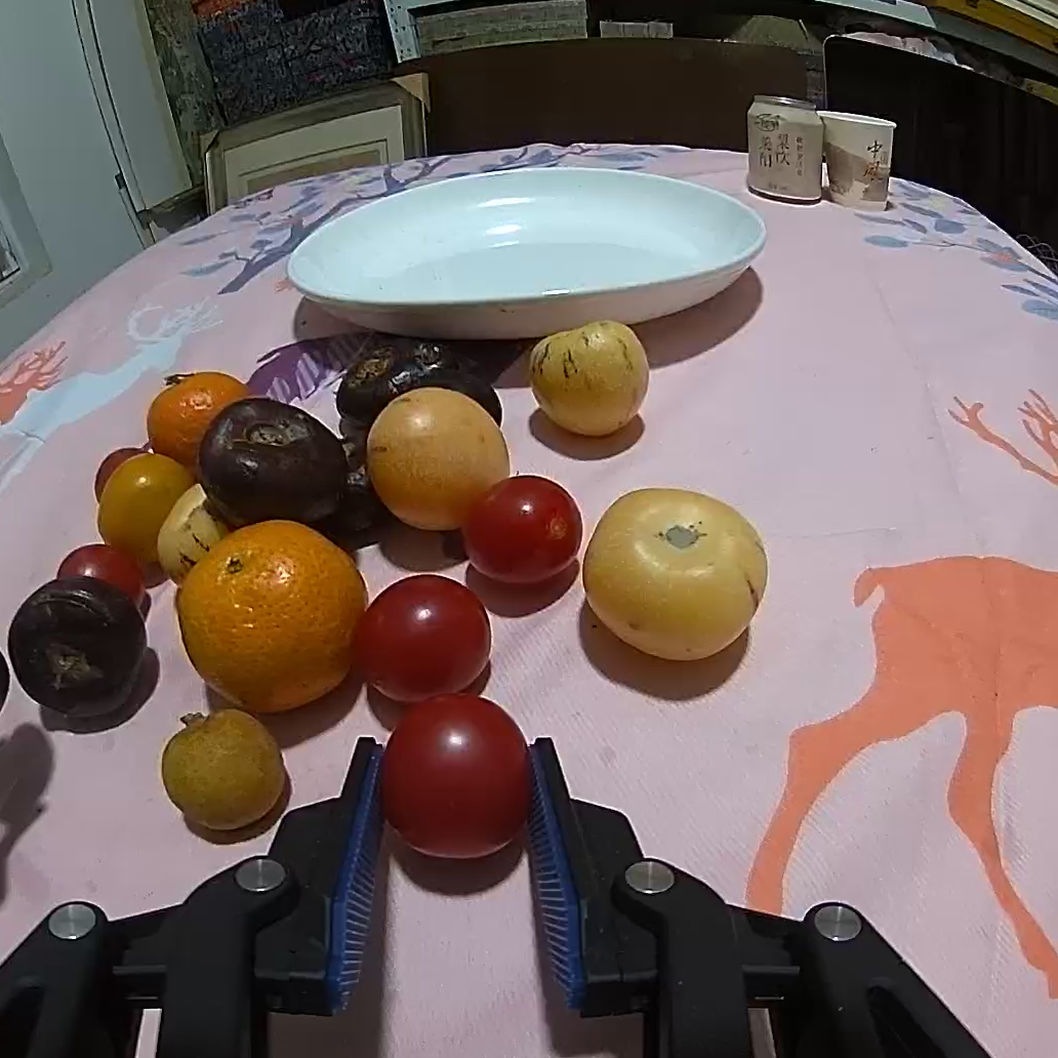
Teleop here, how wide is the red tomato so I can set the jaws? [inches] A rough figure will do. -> 1 in
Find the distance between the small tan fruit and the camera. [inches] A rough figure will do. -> 5 in
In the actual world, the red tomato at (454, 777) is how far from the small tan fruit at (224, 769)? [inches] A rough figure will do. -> 2 in
